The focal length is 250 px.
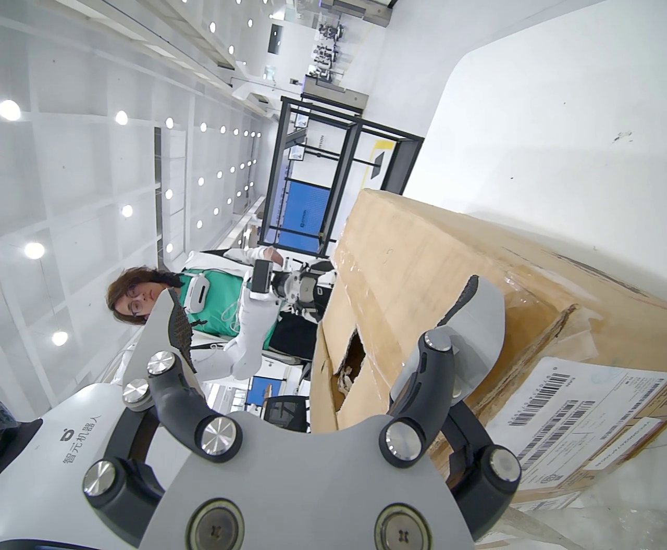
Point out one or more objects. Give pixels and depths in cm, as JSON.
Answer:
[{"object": "barcode label", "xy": [574, 416], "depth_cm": 10.3}]

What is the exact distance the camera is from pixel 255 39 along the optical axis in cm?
483.7

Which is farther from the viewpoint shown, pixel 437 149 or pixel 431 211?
pixel 437 149

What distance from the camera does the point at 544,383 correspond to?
0.301ft

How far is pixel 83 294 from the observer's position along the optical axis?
4.144 metres

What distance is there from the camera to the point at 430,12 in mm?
2030

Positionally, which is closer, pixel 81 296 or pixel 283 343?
pixel 283 343

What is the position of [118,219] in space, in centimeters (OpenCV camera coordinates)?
(-351.3, -95.9, 448.7)

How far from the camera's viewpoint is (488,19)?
4.140ft

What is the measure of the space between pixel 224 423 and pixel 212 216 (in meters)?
6.899

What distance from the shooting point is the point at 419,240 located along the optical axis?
0.545 feet

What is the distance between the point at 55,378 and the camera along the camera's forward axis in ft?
12.578

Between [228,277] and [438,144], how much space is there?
0.942 m

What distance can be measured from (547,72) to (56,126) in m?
5.070

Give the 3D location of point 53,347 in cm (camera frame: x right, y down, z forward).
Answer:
(-399.4, 115.5, 376.5)

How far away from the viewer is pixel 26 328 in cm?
335.3

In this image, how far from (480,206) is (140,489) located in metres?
0.409

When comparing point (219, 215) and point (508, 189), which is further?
point (219, 215)
